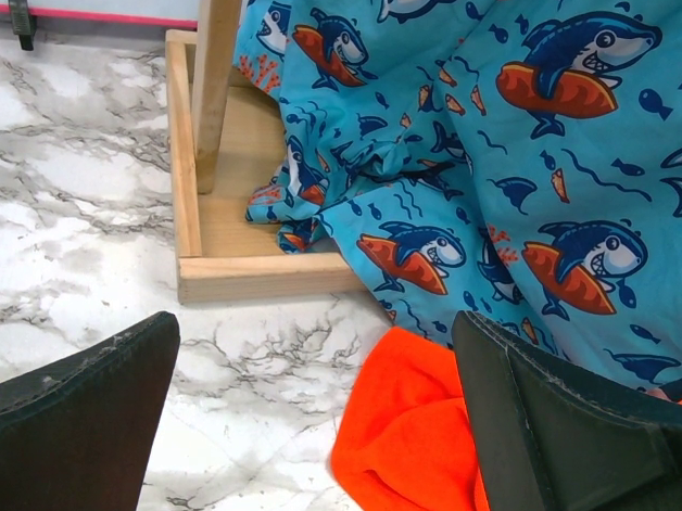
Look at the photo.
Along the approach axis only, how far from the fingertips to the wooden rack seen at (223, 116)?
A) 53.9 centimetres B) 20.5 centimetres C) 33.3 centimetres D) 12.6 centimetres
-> B
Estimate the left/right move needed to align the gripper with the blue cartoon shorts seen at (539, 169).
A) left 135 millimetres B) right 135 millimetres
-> B
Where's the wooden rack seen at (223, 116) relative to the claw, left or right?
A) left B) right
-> A
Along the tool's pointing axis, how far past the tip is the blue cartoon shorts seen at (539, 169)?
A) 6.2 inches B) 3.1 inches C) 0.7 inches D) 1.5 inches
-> A
